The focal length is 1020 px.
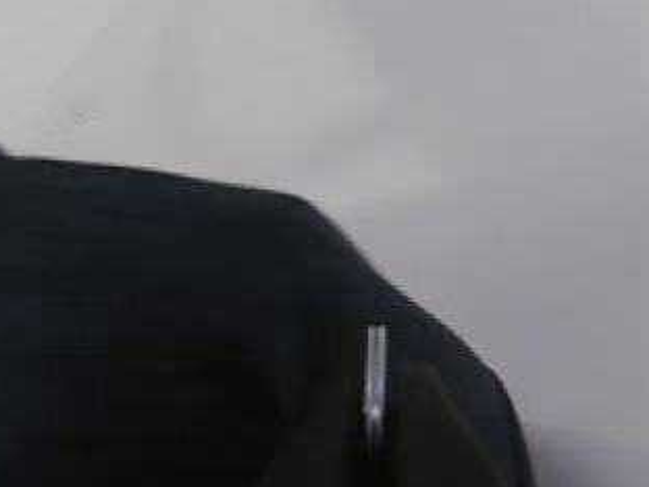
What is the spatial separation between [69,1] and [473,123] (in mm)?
205

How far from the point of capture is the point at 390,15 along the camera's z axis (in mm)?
381

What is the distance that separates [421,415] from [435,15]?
0.291 meters

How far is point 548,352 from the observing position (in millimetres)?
294

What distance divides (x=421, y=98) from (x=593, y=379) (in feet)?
0.399

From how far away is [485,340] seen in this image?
0.994ft

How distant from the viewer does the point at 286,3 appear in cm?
40.5

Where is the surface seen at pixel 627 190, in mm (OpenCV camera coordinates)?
(93, -16, 310)

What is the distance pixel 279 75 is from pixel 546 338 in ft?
0.496

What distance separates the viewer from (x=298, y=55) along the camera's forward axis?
15.27 inches

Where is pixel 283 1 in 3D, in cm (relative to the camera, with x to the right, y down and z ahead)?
(-1.6, -9.7, 40.6)

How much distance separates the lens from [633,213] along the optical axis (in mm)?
305

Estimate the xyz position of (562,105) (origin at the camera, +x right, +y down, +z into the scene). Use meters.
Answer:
(0.079, -0.046, 0.334)

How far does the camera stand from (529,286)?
0.306 m

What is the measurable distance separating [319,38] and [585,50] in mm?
103

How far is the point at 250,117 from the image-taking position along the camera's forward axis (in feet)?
1.246

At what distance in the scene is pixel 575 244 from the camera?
308mm

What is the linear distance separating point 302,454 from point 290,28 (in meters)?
0.319
